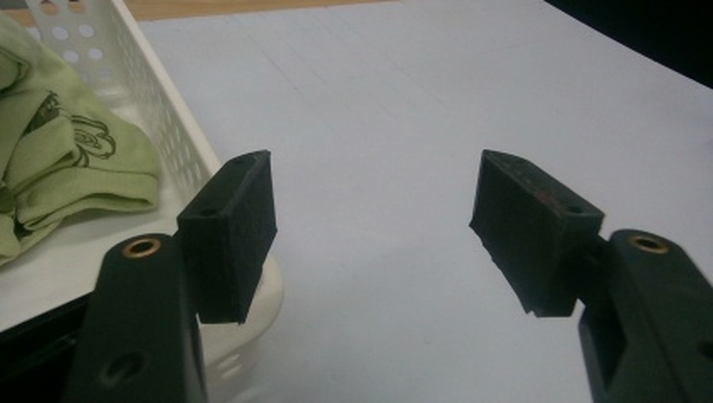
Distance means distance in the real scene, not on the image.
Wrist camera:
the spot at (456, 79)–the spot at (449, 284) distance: 25 centimetres
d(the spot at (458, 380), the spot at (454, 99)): 26 centimetres
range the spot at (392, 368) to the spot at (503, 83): 34 centimetres
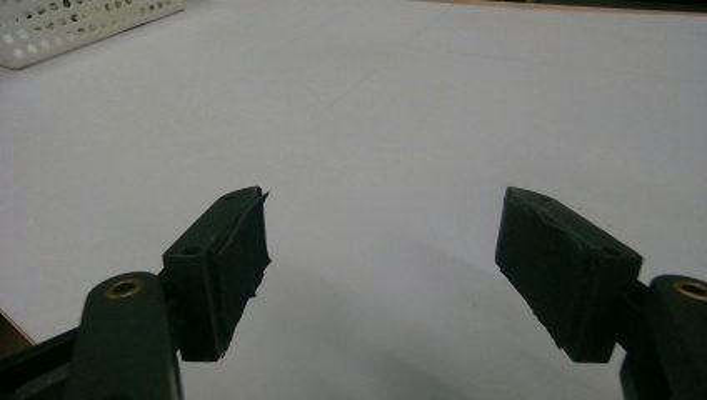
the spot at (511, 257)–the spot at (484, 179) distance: 11 centimetres
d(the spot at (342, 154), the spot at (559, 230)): 16 centimetres
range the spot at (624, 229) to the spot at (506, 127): 9 centimetres
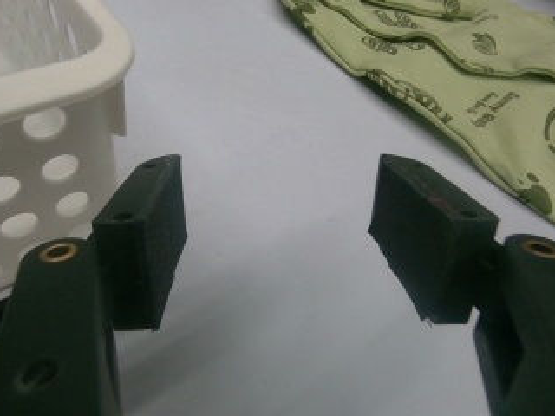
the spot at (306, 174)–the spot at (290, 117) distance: 4 centimetres
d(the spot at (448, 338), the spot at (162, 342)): 10 centimetres
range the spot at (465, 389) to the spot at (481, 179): 12 centimetres
